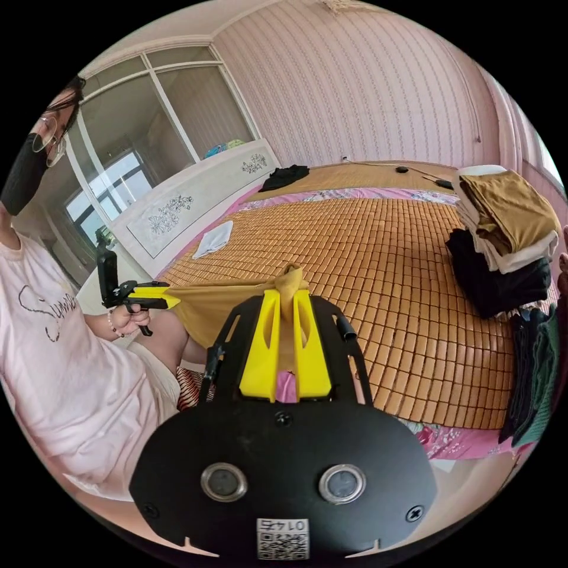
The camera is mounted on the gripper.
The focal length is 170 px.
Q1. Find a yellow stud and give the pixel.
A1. I can't spot any yellow stud.

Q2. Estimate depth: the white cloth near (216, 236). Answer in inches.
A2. 36.3 inches

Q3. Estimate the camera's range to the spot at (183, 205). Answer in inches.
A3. 40.8 inches

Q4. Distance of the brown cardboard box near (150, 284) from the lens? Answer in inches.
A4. I can't answer that: there isn't a brown cardboard box in the photo.

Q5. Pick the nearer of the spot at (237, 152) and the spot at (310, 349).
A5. the spot at (310, 349)

